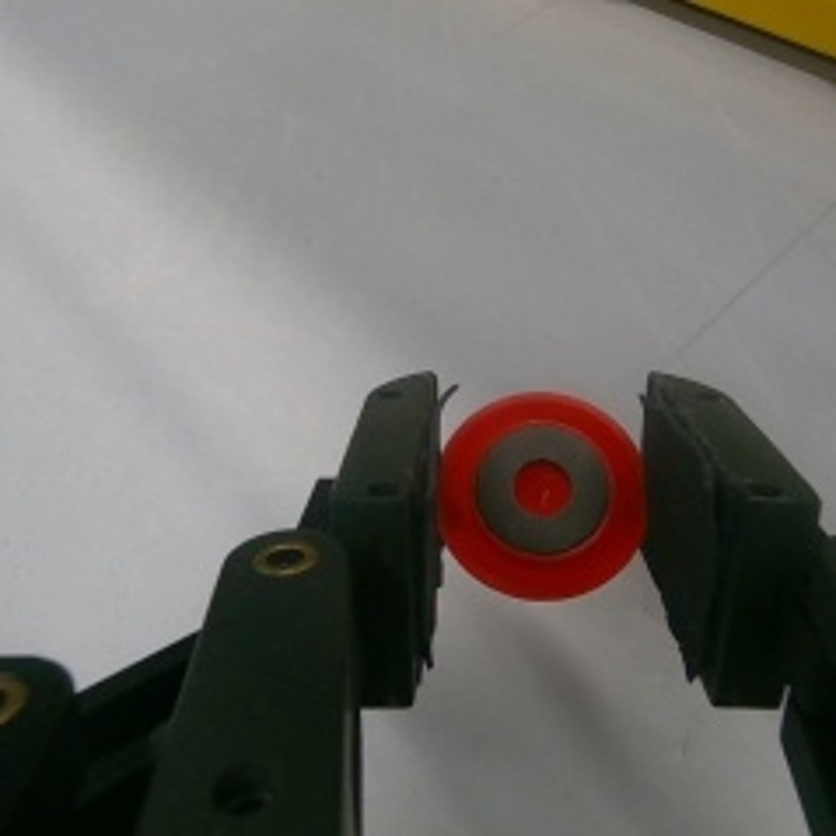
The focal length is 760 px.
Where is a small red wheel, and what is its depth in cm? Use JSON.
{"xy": [540, 515], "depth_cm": 8.9}
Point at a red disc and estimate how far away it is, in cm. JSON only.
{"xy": [526, 575], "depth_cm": 8.9}
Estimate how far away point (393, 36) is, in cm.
24.4
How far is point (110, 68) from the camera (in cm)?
24.5
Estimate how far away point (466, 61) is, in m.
0.233
